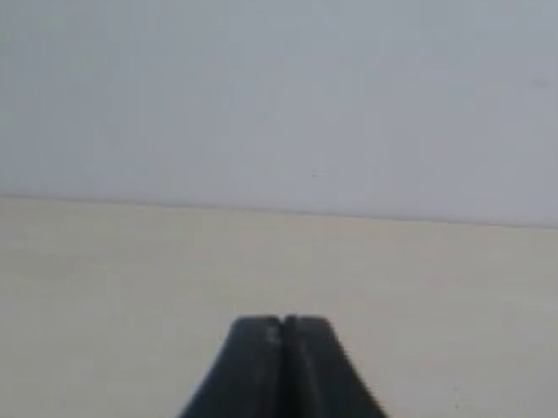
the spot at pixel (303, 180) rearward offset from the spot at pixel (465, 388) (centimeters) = 18
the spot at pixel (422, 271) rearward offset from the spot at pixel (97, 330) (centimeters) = 8
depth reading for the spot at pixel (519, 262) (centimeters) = 63
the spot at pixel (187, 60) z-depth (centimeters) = 63
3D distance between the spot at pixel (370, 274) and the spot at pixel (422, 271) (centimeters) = 4
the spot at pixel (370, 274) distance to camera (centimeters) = 61
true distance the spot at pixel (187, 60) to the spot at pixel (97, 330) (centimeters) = 22
